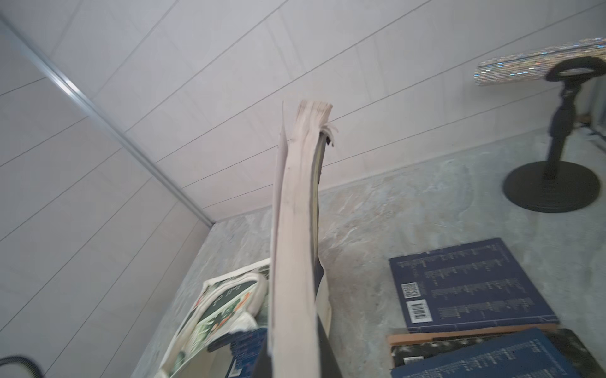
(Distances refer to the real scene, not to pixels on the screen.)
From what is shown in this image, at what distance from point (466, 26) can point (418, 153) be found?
267 millimetres

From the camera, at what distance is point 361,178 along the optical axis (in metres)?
0.686

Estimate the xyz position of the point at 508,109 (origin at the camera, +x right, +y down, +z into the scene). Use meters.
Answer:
(0.482, -0.186, 0.478)

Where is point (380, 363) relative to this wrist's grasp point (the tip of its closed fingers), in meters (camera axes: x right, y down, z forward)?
(0.139, 0.202, 0.250)

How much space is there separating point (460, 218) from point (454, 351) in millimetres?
237

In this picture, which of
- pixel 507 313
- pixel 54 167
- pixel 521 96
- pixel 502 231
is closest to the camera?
pixel 507 313

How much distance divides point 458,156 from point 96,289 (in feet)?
3.478

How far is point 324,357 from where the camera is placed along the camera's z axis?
66mm

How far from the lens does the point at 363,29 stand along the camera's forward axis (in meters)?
0.456

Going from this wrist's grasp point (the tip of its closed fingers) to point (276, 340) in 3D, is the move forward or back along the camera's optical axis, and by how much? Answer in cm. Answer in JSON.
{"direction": "back", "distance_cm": 2.7}

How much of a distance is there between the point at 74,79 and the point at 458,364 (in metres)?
1.118

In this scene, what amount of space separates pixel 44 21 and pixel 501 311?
1.158 m

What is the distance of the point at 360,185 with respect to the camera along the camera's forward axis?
63.7cm

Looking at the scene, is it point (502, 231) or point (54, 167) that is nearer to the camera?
point (502, 231)

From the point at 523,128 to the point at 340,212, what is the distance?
17.87 inches

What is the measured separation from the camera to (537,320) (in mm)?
288

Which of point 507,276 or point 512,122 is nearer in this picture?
point 507,276

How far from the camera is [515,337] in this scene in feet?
0.909

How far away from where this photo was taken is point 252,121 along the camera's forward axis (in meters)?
0.641

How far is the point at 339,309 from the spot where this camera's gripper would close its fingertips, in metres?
0.383

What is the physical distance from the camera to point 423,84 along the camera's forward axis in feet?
1.638

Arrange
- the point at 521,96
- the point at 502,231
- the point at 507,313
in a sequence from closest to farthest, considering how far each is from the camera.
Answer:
the point at 507,313, the point at 502,231, the point at 521,96

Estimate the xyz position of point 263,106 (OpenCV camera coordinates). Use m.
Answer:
(-0.092, -0.240, 0.603)

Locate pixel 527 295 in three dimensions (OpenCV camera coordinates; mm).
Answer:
(337, 132, 307)

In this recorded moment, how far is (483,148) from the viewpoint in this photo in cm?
50.9

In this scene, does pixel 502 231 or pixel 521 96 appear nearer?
pixel 502 231

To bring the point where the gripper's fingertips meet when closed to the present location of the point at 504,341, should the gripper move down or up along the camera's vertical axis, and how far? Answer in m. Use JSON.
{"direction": "down", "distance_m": 0.127}
